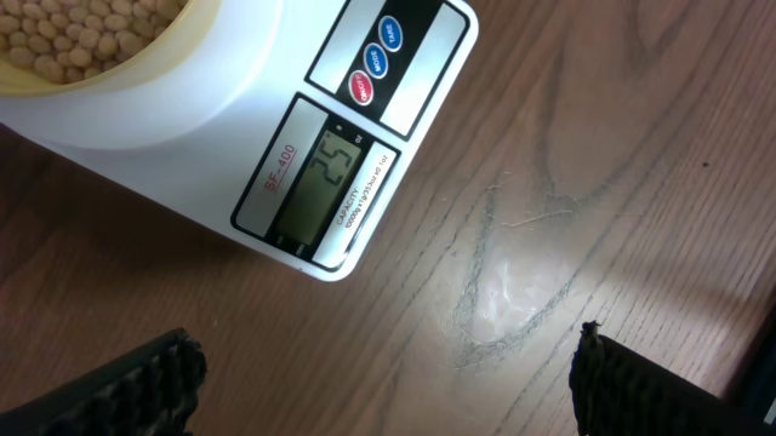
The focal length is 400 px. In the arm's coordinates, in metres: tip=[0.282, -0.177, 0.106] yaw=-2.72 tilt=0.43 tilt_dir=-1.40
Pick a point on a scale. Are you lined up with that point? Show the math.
Scale: at (281, 175)
Spot straight below the gripper: (364, 272)
Gap right in the picture: about -0.039 m
Gap up in the picture: about 0.049 m
Picture right, in the arm's axes = (cos(yaw), sin(yaw)) = (cos(-2.72), sin(-2.72)) = (-0.912, -0.409)
Picture up, in the arm's axes = (-sin(yaw), cos(yaw)) = (0.409, -0.912)
Move = gap right * picture right + gap up * picture up = -0.039 * (-0.912, -0.409) + 0.049 * (0.409, -0.912) = (0.056, -0.029) m
New position = tip + move = (0.282, -0.177) + (0.056, -0.029) = (0.338, -0.206) m
Distance to move = sqrt(0.056^2 + (-0.029)^2) = 0.063 m
Lined up (within 0.02 m)? 0.063 >= 0.02, so no
